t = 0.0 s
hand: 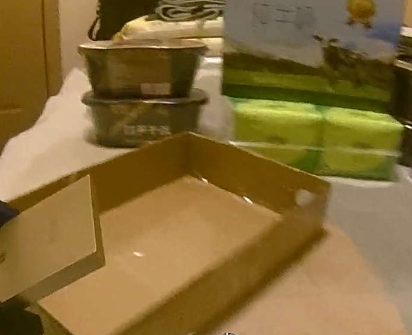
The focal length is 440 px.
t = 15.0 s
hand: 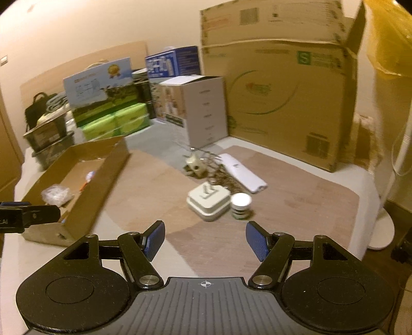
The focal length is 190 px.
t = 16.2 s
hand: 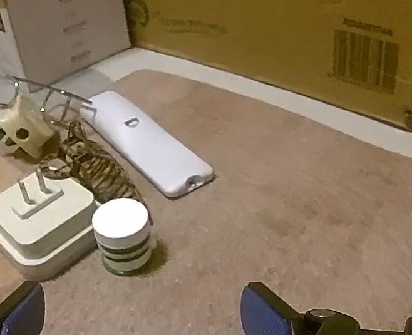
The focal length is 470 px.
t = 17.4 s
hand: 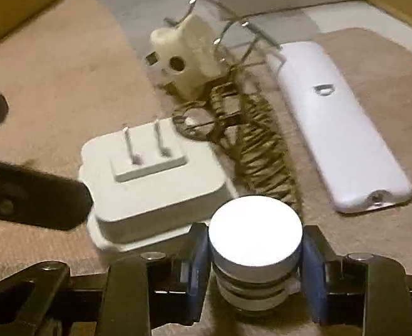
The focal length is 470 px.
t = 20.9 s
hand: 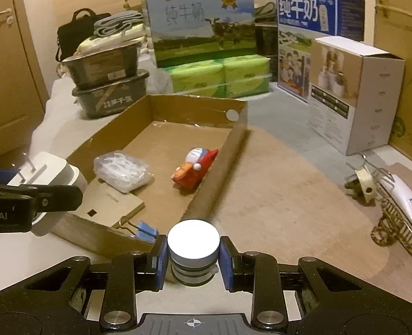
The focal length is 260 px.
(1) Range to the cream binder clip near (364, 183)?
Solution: About 0.31 m.
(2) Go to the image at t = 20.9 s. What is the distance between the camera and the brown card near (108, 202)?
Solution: About 0.35 m.
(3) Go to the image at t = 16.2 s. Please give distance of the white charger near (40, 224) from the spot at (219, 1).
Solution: About 0.26 m.
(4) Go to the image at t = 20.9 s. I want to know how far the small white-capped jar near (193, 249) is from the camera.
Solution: About 0.12 m.
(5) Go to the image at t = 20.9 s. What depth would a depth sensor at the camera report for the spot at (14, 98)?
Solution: About 1.41 m.
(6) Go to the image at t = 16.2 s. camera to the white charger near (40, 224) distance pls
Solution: About 0.26 m.
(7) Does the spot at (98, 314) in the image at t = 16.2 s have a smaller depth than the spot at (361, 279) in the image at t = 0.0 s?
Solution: Yes.
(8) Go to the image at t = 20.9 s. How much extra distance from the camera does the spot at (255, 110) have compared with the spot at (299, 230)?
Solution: About 0.28 m.
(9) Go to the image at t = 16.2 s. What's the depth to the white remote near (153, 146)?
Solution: About 0.34 m.
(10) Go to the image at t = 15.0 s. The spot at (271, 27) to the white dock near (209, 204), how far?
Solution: About 0.38 m.
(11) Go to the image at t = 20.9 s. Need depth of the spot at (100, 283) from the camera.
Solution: About 0.08 m.
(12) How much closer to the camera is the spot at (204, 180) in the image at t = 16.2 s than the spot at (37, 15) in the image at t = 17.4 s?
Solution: 0.10 m.
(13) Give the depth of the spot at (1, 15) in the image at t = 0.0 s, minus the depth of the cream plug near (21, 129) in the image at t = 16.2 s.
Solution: 1.36 m.
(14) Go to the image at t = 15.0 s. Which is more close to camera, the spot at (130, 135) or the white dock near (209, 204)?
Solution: The white dock near (209, 204).
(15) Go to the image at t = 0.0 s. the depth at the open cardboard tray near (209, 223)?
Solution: About 0.51 m.
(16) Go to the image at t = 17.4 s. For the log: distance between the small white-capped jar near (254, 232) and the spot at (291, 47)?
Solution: About 0.18 m.
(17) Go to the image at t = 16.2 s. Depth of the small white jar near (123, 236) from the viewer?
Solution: About 0.24 m.
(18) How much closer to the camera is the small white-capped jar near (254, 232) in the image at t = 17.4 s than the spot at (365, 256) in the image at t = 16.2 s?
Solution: 0.12 m.
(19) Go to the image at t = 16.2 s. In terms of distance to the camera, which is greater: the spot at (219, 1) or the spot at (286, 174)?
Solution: The spot at (219, 1).
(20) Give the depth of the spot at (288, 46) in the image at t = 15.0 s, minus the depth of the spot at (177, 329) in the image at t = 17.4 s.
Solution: 0.13 m.
